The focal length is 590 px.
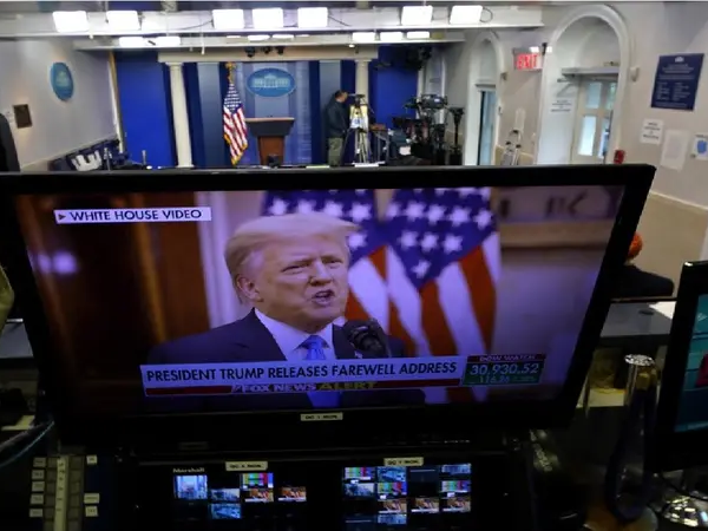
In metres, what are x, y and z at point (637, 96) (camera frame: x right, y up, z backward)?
(2.11, 1.27, -4.58)

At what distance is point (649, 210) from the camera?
14.6 feet

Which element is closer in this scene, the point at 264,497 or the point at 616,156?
the point at 264,497

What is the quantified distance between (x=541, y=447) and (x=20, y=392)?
41.7 inches

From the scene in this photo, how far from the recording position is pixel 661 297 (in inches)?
55.9

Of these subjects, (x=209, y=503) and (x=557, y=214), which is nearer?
(x=557, y=214)

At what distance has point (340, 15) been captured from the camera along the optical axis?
5601 millimetres

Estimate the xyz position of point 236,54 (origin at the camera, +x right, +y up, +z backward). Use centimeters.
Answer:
(-183, 328, -905)

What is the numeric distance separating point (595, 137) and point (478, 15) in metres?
1.59

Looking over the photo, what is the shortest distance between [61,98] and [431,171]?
23.2ft

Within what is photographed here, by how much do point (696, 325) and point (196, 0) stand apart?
5760mm

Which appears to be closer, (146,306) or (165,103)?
(146,306)

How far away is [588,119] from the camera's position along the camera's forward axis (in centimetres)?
589

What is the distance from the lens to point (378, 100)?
10.0m

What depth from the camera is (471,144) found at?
858 centimetres

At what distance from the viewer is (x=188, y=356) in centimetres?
84

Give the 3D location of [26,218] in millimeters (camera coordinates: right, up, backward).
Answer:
(-410, 58, -706)

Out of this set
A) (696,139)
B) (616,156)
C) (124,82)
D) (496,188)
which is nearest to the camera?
(496,188)

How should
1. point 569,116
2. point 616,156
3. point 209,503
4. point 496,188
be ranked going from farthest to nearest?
point 569,116
point 616,156
point 209,503
point 496,188

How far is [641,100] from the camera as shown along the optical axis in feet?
14.9

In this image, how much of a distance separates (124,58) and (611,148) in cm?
735

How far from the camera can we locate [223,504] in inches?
37.7

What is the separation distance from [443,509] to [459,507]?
0.03 m
